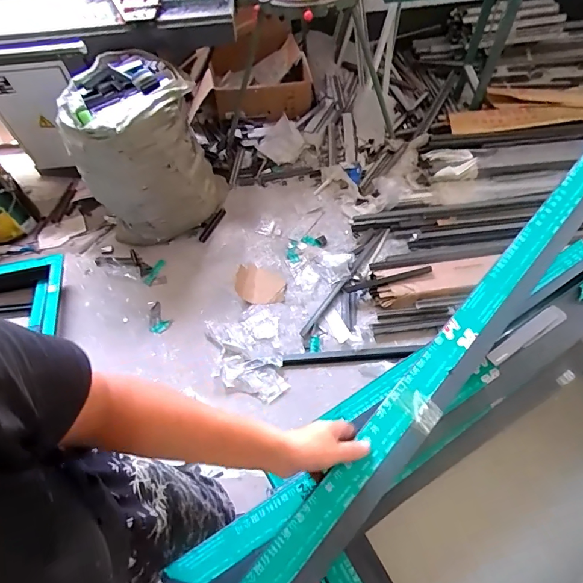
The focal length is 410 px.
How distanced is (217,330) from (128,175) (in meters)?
0.656

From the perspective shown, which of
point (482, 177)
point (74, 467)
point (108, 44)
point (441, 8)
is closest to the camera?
point (74, 467)

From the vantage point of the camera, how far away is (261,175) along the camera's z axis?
6.839ft

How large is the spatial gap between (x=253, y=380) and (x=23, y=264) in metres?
1.086

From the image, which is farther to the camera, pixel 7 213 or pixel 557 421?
pixel 7 213

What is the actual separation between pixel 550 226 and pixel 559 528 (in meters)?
0.943

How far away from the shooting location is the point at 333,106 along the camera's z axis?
86.41 inches

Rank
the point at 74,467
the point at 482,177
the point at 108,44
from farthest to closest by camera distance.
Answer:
the point at 482,177 > the point at 108,44 > the point at 74,467

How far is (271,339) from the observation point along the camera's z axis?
159.1 cm

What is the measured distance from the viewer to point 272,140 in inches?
83.05

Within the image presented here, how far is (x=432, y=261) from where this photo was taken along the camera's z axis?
5.506 ft

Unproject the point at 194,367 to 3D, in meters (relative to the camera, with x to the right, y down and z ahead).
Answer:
(-0.370, 0.290, 1.566)

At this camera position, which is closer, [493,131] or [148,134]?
[148,134]

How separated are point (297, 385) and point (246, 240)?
2.342ft

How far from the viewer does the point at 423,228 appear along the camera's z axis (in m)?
1.811

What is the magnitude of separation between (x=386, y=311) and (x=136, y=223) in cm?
110.3

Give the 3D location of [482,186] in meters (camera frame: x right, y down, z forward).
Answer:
(0.900, -0.496, 1.944)

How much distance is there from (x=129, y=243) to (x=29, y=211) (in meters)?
0.490

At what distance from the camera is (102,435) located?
16.47 inches

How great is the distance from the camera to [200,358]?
1.586 meters

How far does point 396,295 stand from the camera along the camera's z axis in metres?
1.615

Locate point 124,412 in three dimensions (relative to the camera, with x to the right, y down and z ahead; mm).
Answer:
(-169, 122, 415)

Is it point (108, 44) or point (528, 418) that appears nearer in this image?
point (528, 418)
